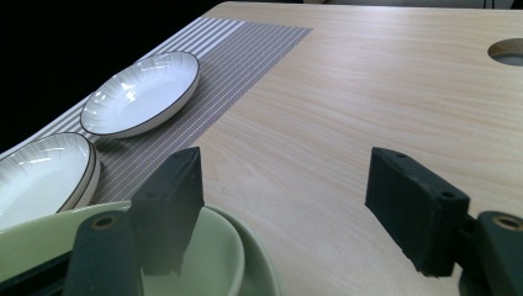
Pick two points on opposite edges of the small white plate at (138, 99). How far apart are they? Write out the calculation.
Actual size: about 17.5 cm
Edges: (85, 129), (199, 64)
Size in pixels = sqrt((199 - 85)^2 + (129 - 64)^2) = 131 px
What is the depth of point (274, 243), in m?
0.21
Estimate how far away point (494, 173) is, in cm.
19.8
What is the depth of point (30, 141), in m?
0.43
